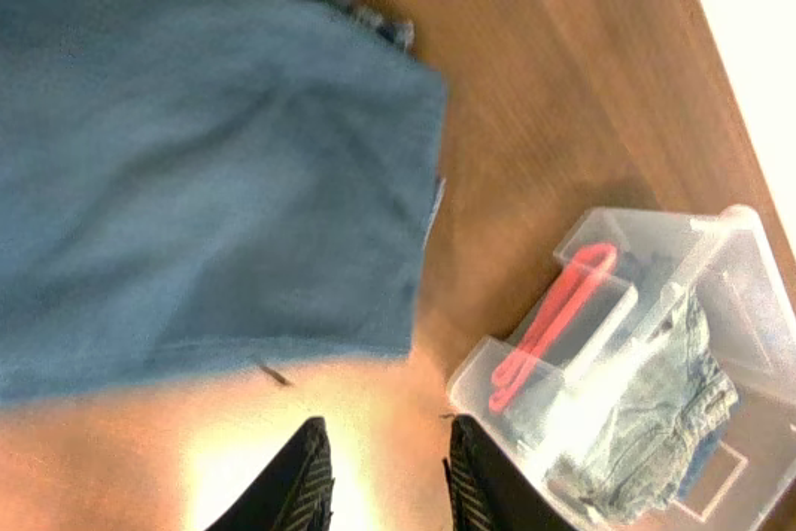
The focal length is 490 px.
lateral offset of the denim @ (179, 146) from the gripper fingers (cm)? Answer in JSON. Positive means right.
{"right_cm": -12}

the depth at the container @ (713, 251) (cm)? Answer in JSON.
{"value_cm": 36}

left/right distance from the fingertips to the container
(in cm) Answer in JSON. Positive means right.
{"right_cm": 24}

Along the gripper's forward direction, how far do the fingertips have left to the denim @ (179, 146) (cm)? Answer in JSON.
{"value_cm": 20}

